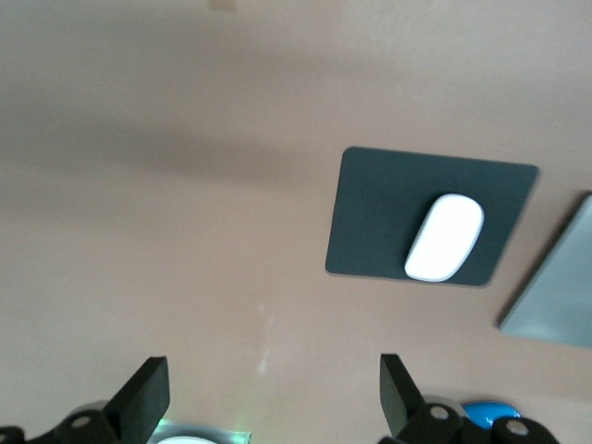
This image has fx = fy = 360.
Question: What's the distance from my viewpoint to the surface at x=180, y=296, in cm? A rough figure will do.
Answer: Roughly 47cm

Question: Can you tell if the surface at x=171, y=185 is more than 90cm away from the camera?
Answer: No

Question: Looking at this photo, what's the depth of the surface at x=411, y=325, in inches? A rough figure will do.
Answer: Roughly 19in

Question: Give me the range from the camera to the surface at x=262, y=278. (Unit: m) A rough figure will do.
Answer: Roughly 0.45m

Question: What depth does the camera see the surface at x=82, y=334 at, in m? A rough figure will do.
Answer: Roughly 0.51m

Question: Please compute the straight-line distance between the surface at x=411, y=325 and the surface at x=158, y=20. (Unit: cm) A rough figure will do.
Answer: Roughly 45cm

